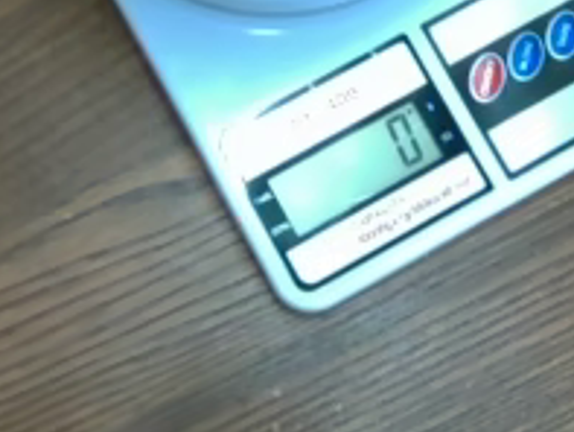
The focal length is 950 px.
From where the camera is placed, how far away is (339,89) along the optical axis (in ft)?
0.963

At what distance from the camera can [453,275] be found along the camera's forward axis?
1.003 feet

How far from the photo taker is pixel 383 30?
296 mm

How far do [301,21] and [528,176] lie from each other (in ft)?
0.280

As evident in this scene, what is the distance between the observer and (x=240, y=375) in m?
0.298

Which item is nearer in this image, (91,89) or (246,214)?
(246,214)

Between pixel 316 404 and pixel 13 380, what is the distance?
0.313 ft

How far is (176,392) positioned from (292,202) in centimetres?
7.0

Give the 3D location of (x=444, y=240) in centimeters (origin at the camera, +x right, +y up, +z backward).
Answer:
(4.8, -0.7, -29.3)

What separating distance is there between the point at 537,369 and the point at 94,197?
0.151 metres

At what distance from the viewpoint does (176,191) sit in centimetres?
30.8

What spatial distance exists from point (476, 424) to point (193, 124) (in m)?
0.127

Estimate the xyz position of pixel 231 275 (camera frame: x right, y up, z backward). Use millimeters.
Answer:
(-18, -19, -304)

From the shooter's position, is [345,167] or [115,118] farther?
[115,118]

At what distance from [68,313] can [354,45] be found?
124 millimetres

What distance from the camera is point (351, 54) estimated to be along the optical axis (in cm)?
29.5

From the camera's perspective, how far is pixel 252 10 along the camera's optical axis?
28.9cm

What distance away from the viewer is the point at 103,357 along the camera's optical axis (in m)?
0.298

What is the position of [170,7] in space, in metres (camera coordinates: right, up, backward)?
(-0.037, 0.066, -0.295)

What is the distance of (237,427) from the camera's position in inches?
11.63
